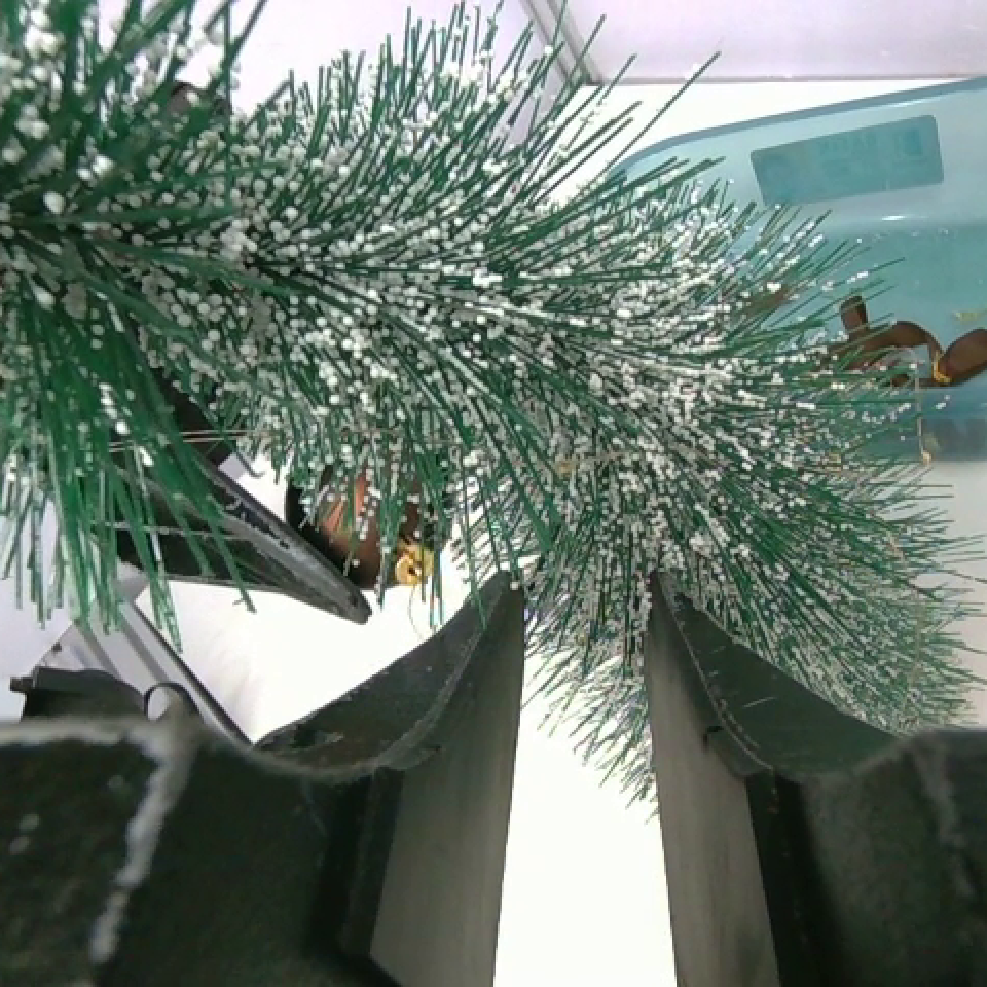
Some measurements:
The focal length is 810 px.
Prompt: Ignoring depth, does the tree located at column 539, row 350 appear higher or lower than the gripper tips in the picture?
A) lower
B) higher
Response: B

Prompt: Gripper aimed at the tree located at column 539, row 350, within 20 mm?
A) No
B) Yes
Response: A

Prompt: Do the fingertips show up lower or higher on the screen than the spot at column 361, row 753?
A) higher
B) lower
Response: A

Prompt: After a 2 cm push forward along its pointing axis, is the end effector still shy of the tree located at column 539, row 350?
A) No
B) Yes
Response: A

